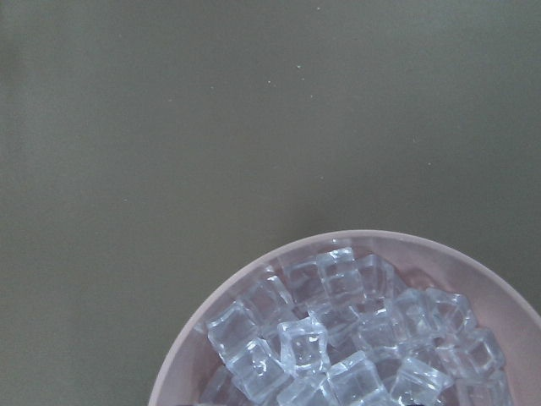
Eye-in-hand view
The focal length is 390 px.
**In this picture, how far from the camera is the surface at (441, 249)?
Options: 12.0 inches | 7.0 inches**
7.0 inches

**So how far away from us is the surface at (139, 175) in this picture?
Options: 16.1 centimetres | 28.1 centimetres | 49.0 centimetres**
28.1 centimetres

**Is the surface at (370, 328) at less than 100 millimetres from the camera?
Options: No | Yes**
No

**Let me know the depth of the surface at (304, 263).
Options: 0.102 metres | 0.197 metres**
0.197 metres

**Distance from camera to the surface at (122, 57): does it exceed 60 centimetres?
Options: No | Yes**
No

